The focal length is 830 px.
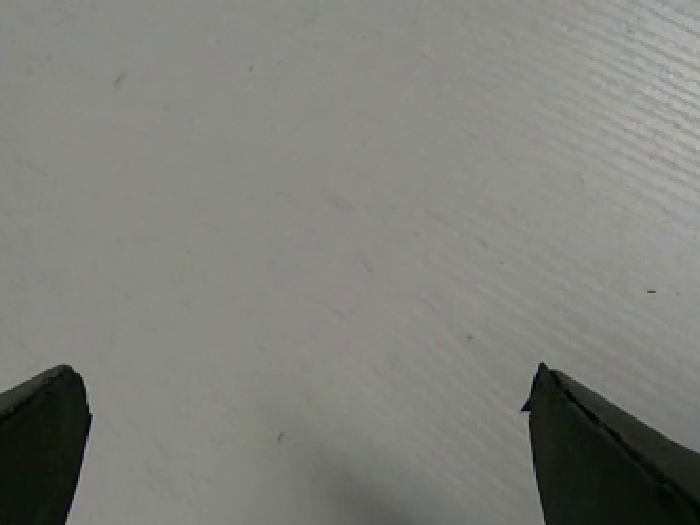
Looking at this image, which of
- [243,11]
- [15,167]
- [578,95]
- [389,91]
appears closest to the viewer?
[578,95]

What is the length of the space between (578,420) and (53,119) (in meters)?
0.261

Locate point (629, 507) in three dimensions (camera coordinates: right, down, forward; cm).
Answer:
(3.4, 3.0, 9.9)

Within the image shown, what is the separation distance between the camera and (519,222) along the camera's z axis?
235mm

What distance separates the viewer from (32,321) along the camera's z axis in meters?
0.320

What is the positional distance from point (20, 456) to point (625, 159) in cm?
17.1

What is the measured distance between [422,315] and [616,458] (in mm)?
144

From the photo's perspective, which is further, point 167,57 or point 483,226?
point 167,57

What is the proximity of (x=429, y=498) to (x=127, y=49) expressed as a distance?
192mm

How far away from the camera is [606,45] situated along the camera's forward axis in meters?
0.228

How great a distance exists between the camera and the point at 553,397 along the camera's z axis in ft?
0.445

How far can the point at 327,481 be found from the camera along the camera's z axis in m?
0.257

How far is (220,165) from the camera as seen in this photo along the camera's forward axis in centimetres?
28.3

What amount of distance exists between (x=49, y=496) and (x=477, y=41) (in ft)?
0.577

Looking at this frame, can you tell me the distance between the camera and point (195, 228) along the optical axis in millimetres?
286

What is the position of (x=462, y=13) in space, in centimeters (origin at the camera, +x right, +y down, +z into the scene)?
(3.3, -7.3, 24.7)

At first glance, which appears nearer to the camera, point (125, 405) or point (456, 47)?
point (456, 47)

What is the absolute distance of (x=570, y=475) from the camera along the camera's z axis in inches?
4.89

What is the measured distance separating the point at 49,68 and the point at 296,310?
0.147 metres

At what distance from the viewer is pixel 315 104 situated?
268 millimetres

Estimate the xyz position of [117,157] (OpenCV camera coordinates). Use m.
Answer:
(-0.086, -0.039, 0.304)

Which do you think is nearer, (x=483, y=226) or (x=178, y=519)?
(x=483, y=226)

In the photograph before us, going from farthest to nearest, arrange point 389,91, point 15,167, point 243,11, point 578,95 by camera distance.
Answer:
1. point 15,167
2. point 243,11
3. point 389,91
4. point 578,95
